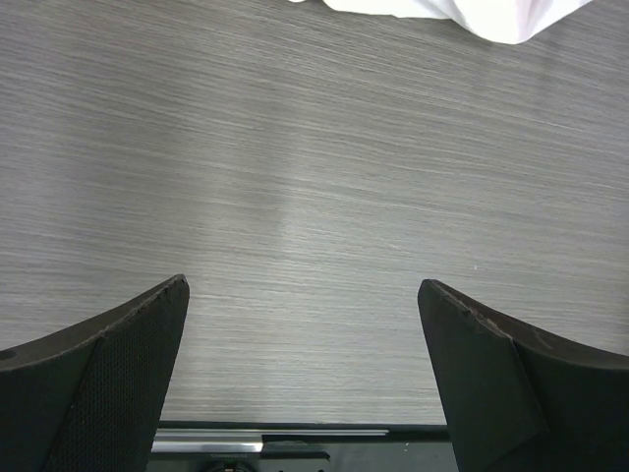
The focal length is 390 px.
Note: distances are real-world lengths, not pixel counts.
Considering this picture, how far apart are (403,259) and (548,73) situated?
23.7cm

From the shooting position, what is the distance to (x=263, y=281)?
1.126 ft

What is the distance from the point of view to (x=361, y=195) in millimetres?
353

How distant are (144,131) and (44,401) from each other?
0.907 ft

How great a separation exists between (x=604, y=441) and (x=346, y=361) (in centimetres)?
32.4

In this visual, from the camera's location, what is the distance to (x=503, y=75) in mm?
370

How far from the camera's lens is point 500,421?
0.089 metres

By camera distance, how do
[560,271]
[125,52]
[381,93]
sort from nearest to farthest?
[125,52] → [381,93] → [560,271]

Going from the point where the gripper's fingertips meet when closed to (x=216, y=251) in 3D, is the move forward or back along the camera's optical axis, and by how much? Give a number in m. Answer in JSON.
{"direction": "forward", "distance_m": 0.181}

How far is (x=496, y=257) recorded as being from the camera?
0.396 metres

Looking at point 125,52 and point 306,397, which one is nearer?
point 125,52

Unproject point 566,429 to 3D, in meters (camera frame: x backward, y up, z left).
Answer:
(-0.067, -0.034, -0.044)

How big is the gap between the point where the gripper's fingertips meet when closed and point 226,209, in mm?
196

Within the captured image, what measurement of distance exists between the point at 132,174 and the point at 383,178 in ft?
0.705

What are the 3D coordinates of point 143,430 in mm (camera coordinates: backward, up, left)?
(-109, -55, 49)

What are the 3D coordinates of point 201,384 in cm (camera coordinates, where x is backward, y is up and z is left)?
(-34.4, -13.2, 10.2)

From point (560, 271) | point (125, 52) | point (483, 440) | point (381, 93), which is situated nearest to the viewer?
point (483, 440)

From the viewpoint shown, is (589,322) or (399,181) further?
(589,322)

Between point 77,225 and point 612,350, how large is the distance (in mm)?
578

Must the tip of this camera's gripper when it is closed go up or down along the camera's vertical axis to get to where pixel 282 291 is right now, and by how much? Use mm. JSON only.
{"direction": "down", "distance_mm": 30}

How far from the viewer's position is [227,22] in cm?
30.7

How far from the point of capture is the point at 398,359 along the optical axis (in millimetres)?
386

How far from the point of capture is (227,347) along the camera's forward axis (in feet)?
1.129

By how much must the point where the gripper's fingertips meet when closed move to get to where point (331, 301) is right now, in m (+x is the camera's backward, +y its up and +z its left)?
(-0.211, -0.041, -0.019)

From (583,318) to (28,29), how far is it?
0.589 meters

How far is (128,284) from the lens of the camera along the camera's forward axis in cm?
31.7
